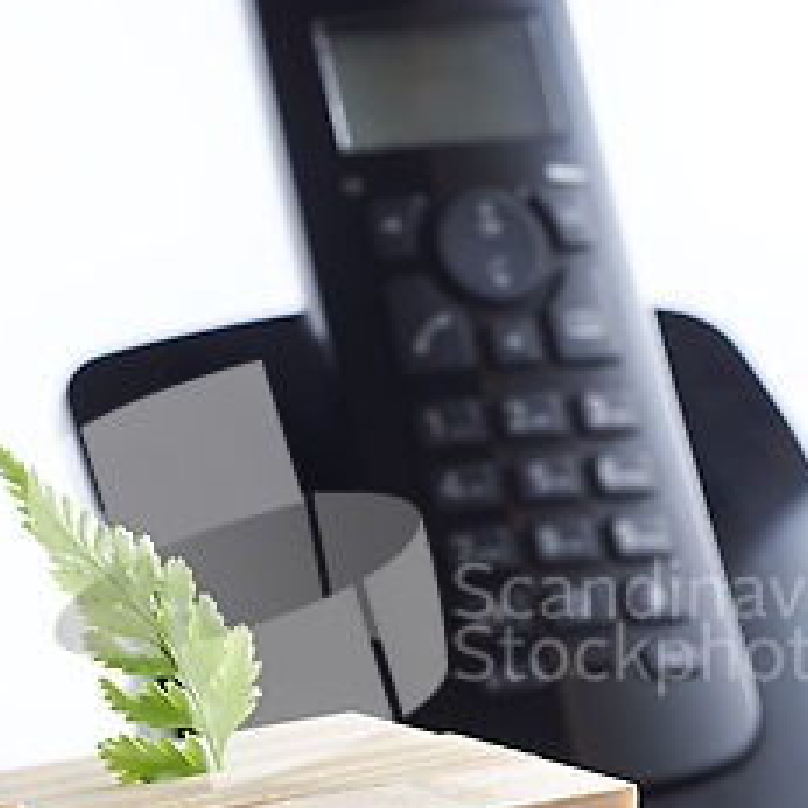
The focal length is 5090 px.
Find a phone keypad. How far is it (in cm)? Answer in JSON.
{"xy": [536, 435], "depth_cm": 74.1}
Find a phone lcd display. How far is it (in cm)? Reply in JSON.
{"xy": [435, 82], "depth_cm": 75.6}
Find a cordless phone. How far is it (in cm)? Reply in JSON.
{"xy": [484, 271], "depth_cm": 74.6}
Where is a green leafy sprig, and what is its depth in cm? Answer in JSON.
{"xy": [145, 634], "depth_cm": 60.1}
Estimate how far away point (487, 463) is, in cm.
73.7
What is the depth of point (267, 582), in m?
0.719
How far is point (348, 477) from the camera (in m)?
0.730
